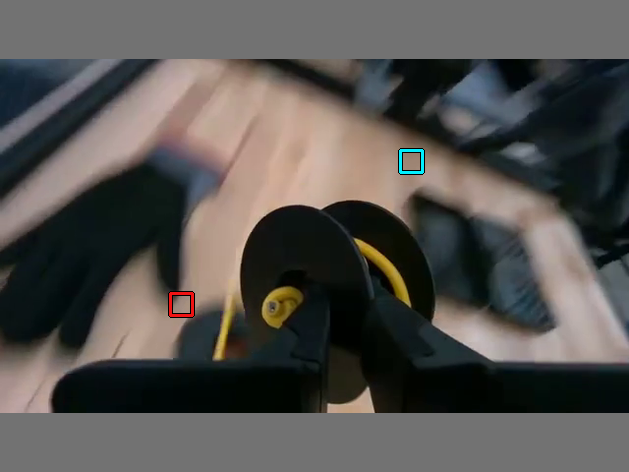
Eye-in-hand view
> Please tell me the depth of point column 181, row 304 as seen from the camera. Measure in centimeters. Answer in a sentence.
From where the picture was taken, point column 181, row 304 is about 24.1 centimeters away.
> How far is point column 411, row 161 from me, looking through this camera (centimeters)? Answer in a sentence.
From the lens, point column 411, row 161 is about 48.0 centimeters away.
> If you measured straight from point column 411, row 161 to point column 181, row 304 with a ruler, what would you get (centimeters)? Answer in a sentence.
The actual distance between point column 411, row 161 and point column 181, row 304 is close to 38.1 centimeters.
